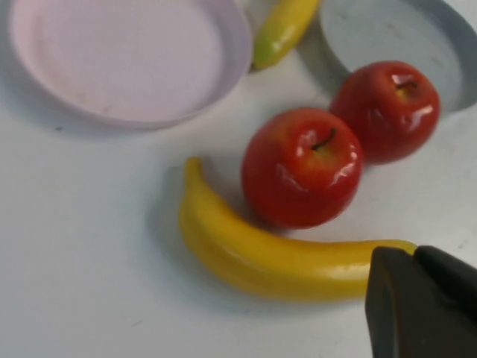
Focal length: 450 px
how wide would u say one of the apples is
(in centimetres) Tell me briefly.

It's about 7.4 centimetres across.

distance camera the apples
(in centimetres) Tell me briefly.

27.0 centimetres, roughly.

